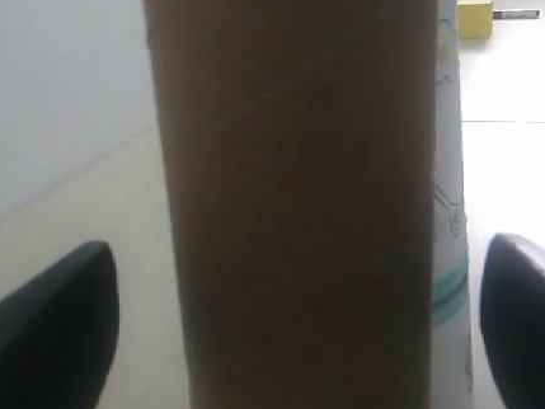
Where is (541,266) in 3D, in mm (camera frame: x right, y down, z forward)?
(44, 10, 101)

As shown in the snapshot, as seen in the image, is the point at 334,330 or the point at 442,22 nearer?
the point at 334,330

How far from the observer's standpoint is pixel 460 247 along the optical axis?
10.06 inches

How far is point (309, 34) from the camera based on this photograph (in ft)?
0.293

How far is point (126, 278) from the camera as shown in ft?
1.475

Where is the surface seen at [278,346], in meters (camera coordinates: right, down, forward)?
(0.001, 0.024, 0.110)

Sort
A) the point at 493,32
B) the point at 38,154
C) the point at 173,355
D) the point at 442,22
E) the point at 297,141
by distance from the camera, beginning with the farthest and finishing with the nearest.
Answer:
the point at 493,32
the point at 38,154
the point at 173,355
the point at 442,22
the point at 297,141

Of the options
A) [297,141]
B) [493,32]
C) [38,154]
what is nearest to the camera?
[297,141]

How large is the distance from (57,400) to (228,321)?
1.20 inches

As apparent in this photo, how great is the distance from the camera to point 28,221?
0.557m

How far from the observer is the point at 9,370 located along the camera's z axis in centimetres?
7.6

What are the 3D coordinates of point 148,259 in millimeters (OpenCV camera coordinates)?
(-91, 40, 469)

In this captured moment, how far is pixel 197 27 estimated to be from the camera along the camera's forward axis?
0.302ft

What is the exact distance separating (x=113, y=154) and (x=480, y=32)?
0.679m

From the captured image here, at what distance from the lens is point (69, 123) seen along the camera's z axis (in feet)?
2.069

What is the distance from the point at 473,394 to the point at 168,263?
0.233 m

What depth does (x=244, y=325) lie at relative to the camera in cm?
11.1

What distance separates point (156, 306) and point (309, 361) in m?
0.312

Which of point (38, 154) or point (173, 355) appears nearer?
point (173, 355)

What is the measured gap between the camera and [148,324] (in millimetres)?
394

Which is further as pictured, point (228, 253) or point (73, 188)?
point (73, 188)
